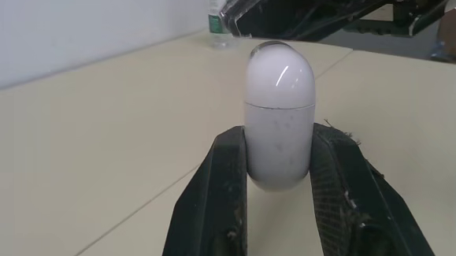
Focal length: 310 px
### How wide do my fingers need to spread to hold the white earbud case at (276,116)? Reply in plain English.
The white earbud case at (276,116): about 19 mm.

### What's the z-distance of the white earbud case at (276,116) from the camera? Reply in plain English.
About 81 mm.

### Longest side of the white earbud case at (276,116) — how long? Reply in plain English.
Estimated 42 mm.

